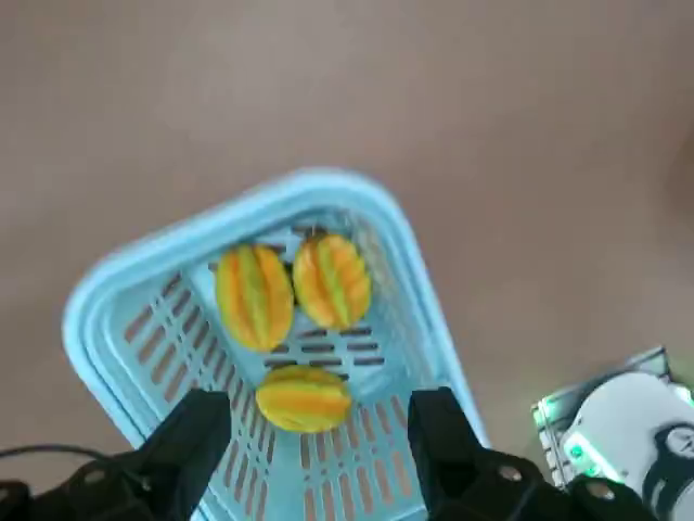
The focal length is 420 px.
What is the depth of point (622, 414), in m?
0.509
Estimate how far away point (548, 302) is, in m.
0.511
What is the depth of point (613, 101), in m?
0.443
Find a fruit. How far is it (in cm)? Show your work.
Location: (254, 287)
Opposite edges: (217, 298), (293, 298)
Apparent size = 293 - 217 = 76 px
Actual size ~ 7.1 cm
Depth = focal length * actual size / apparent size = 420 * 7.1 / 76 = 39.2 cm
